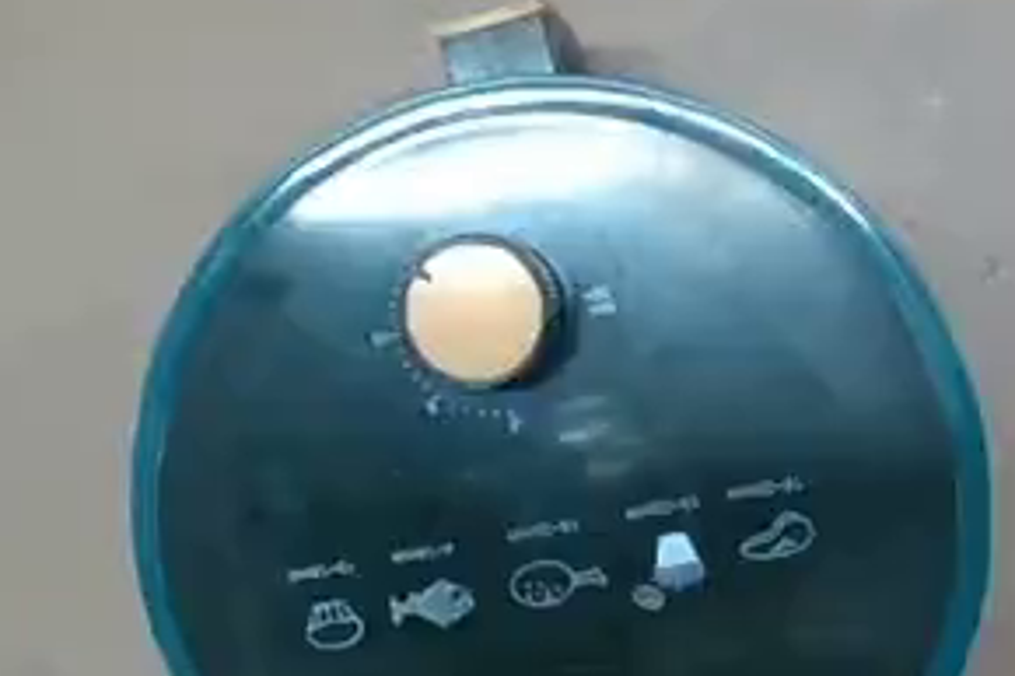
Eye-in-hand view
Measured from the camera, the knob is 298 millimeters away.
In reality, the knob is 33 millimeters wide.
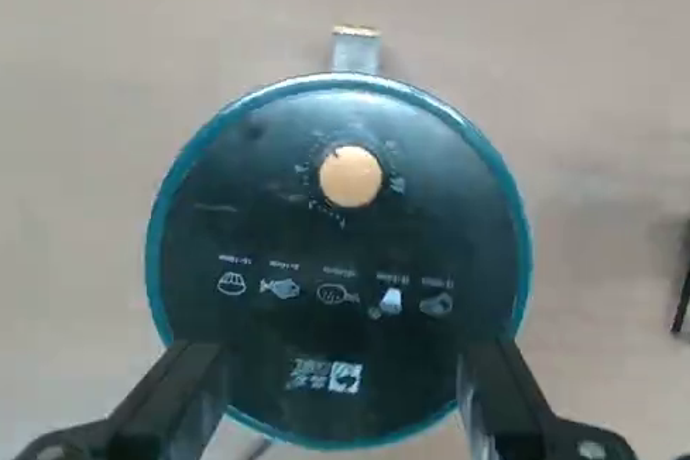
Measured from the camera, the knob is 269 millimeters away.
